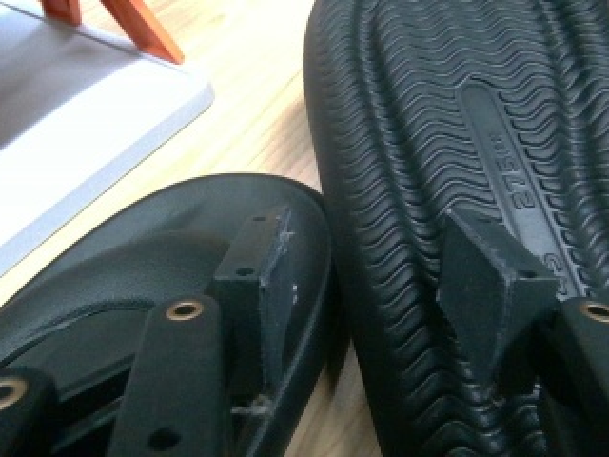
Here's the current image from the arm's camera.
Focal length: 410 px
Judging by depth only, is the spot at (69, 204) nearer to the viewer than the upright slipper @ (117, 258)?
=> No.
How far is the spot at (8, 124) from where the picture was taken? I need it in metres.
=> 0.242 m.
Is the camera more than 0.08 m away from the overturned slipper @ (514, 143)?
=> Yes.
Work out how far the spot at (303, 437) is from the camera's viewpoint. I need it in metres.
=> 0.133 m.
